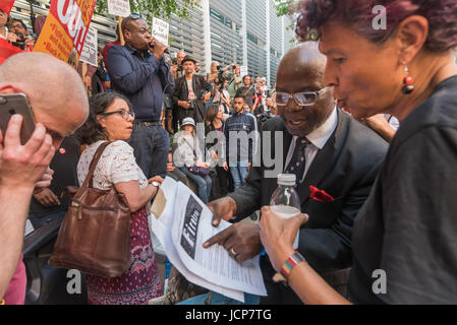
Work out how far the white paper document at (189,240) is from the camera's viewpoint. Answer in millimetres. Number only. -> 671
Please report the distance between the lens and the plastic water bottle. Answer in millimetres. Number only. -> 840
How far away from the viewer does point (450,183) sit? Answer in millimetres. Number only. -> 426
Estimate the distance from the camera to point (327,183). Answer in millimetres. Number only. -> 837
How far away does point (385,0) sit from the point where this was shot? Answer in millimetres. Number only. -> 508
I want to know how far the plastic water bottle at (286,199) is from the white paper document at (189,240). Answer in millimetres. Number only. -> 299
